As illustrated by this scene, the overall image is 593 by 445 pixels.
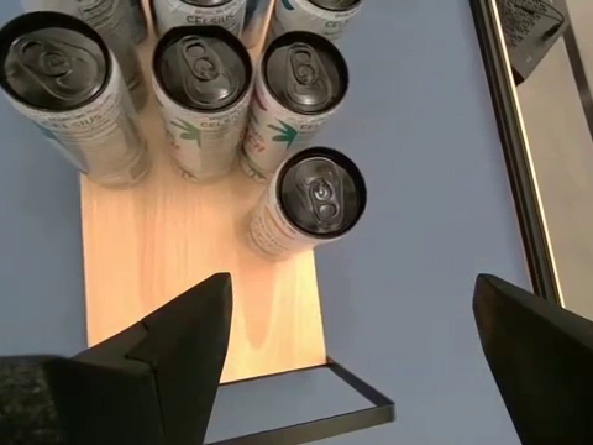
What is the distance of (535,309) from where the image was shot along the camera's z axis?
79 mm

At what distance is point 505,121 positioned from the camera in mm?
512

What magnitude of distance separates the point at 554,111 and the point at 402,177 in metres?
1.59

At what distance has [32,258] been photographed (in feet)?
1.27

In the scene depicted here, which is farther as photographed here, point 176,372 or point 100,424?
point 176,372

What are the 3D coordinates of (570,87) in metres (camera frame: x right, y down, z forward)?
(1.238, -0.613, 1.726)

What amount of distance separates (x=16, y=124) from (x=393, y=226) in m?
0.40

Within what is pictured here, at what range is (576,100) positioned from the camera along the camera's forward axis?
170.7cm

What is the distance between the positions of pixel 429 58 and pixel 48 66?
0.46 meters

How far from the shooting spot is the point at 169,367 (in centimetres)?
6.9

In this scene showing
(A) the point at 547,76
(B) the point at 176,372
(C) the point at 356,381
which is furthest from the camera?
(A) the point at 547,76

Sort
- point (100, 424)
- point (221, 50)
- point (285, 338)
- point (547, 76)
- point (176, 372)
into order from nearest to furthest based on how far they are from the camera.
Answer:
1. point (100, 424)
2. point (176, 372)
3. point (221, 50)
4. point (285, 338)
5. point (547, 76)

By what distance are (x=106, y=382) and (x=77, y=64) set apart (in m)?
0.21

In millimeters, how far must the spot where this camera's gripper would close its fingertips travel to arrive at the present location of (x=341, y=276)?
333

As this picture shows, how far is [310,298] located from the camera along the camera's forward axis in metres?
0.38

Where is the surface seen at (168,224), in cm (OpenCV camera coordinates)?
(-11.3, 0.2, 36.5)

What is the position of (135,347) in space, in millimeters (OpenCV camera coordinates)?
(-26, 20, 67)

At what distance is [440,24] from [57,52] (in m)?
0.49

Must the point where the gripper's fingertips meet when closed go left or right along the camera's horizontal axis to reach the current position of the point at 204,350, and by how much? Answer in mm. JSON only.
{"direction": "left", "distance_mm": 37}

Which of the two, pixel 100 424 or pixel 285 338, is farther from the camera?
pixel 285 338

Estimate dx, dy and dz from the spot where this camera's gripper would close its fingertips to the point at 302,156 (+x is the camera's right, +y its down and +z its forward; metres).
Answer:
(-0.014, -0.058, 0.129)

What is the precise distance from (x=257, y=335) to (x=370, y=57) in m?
0.36

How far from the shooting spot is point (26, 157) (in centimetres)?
39.4

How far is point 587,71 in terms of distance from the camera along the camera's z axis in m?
1.76

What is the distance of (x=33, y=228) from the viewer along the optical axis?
390mm

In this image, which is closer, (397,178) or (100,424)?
(100,424)

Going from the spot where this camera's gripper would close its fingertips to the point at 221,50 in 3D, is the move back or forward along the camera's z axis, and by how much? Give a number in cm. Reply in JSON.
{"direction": "forward", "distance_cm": 12.6}
